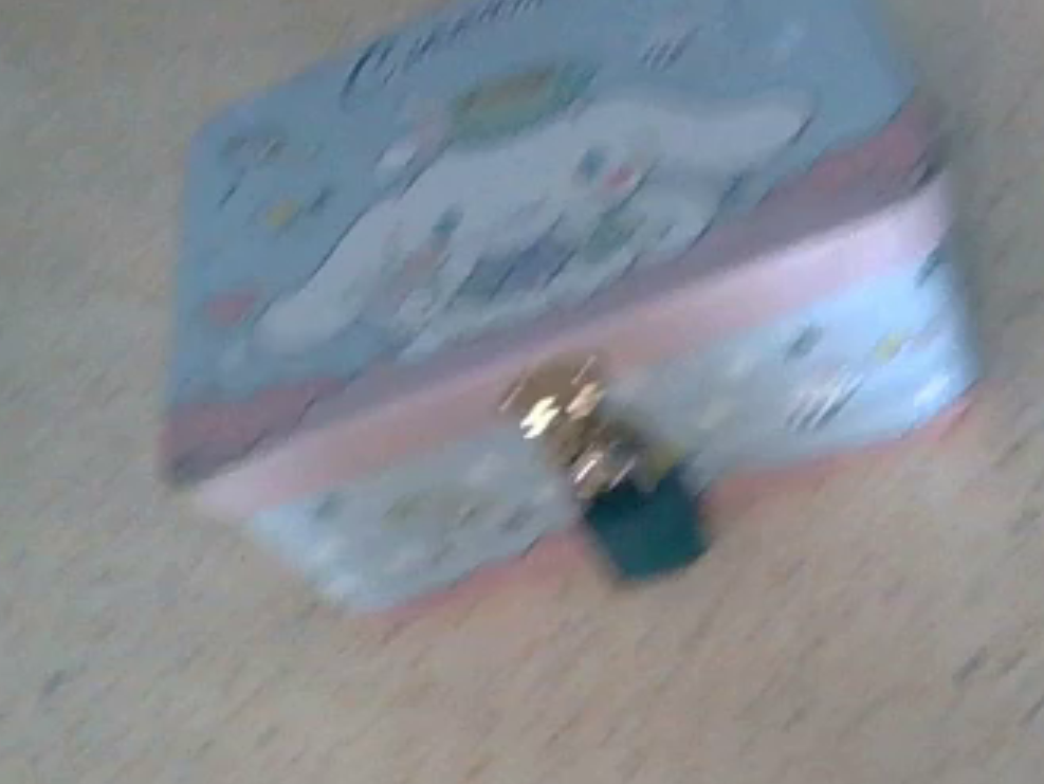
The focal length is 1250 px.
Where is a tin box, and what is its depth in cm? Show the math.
Location: (566, 220)
Edge pixels: (168, 375), (935, 118)
Size in the image = √((935 − 168)² + (375 − 118)²) = 809 px
True size ≈ 17.6 cm
Depth = focal length × true size ÷ size in the image = 1250 × 17.6 ÷ 809 = 27.2 cm
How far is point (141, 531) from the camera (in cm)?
37.1
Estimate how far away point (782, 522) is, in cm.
29.5
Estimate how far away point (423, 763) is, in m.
0.295
